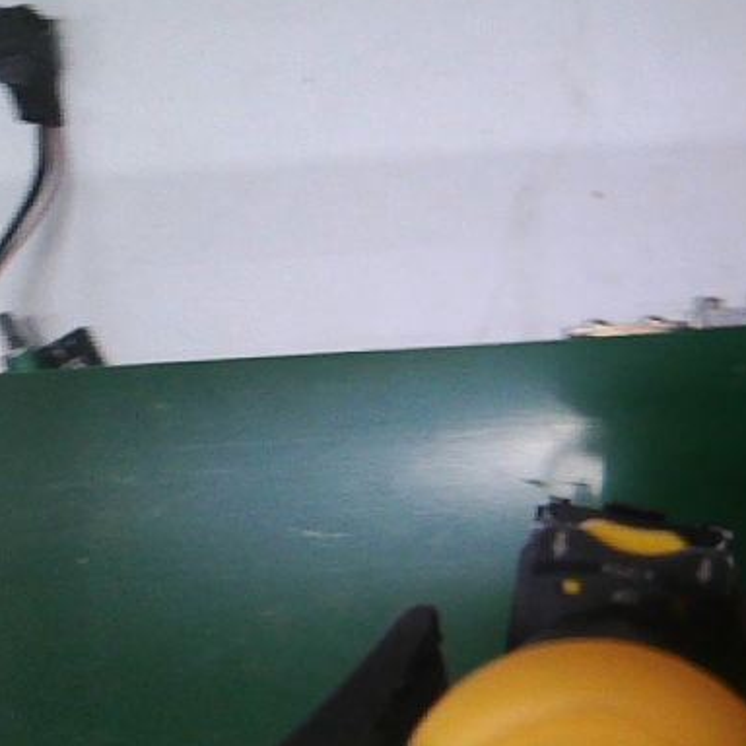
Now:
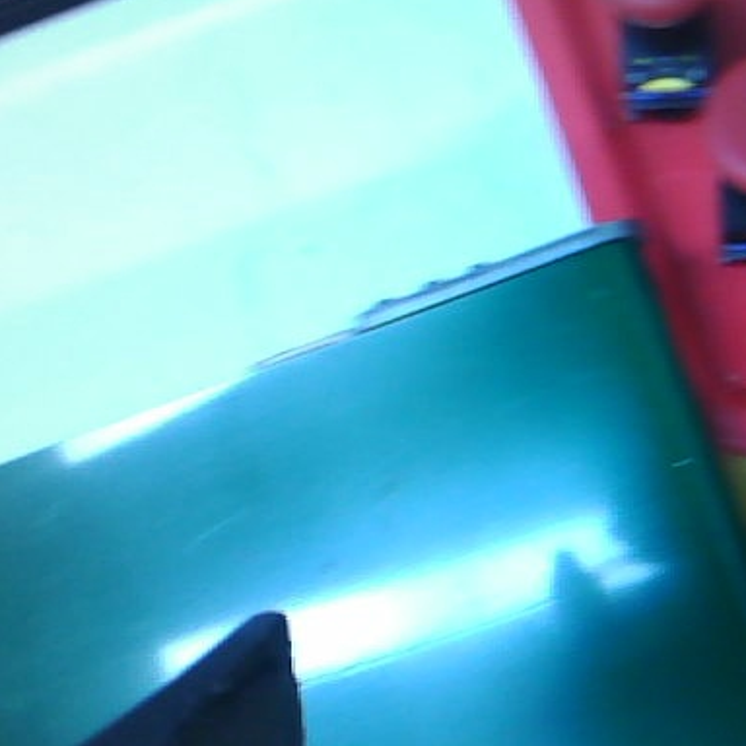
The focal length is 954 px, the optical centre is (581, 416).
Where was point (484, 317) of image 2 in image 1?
out of view
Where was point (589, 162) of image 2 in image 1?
out of view
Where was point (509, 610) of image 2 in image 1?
out of view
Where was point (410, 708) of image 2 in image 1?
hidden
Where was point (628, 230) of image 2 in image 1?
out of view
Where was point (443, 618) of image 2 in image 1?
hidden
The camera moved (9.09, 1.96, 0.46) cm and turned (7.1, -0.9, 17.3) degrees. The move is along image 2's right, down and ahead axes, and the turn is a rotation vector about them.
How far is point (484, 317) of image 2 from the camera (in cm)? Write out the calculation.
Same point in image 1: out of view, so can't triangulate
Depth ≈ 25.4 cm
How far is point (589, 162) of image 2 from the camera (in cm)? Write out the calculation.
Same point in image 1: out of view, so can't triangulate
Depth ≈ 29.7 cm
